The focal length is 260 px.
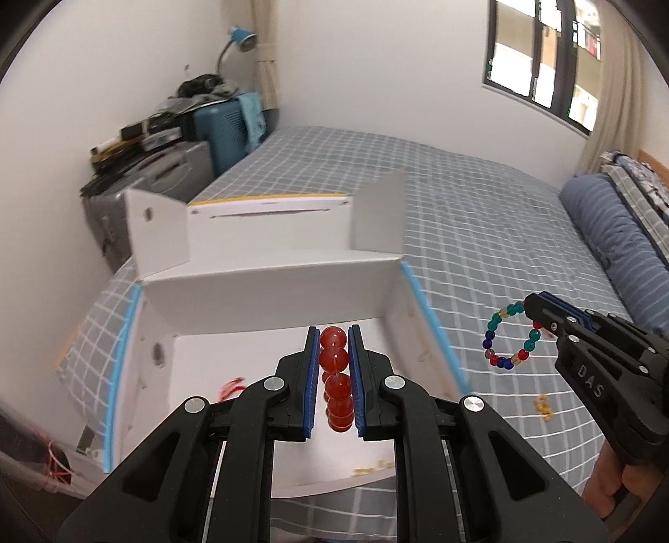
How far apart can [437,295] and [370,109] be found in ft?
3.32

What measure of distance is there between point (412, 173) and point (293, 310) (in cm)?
78.1

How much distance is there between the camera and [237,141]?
0.89m

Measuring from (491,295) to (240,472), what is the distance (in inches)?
21.15

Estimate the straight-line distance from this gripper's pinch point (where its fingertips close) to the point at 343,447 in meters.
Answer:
0.21

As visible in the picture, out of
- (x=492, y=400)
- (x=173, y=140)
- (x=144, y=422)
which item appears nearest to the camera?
(x=144, y=422)

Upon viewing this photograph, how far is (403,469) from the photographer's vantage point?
0.156ft

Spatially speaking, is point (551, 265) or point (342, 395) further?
point (551, 265)

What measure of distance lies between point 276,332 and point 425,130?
3.788ft

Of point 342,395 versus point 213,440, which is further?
point 342,395

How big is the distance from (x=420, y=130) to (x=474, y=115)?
0.956 ft

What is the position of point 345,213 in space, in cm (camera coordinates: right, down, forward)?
(2.7, -12.7, 52.8)

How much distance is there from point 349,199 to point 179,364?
0.45 m

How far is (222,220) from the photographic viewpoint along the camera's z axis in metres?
0.47

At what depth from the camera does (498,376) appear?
319 mm

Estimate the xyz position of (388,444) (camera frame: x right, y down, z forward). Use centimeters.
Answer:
(6.7, 20.5, 25.6)

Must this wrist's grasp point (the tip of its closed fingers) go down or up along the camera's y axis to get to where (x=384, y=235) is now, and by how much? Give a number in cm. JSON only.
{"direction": "up", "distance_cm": 9.3}

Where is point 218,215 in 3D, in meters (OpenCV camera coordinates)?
(-0.229, -0.118, 0.471)

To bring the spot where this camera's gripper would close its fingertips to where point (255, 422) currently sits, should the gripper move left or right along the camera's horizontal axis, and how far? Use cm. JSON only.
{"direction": "left", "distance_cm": 2.1}

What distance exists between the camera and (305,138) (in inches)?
40.70

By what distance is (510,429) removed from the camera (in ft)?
0.17

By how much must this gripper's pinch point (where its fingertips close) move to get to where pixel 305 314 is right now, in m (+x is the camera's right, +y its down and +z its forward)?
(-0.037, 0.022, 0.226)

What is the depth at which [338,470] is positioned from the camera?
23.1 centimetres

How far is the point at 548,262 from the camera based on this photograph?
0.57 metres

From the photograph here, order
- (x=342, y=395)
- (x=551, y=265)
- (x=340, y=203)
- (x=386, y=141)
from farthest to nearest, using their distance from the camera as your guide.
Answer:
(x=386, y=141), (x=551, y=265), (x=340, y=203), (x=342, y=395)

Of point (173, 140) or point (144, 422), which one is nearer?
point (144, 422)

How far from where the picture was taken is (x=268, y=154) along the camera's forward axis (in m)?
0.94
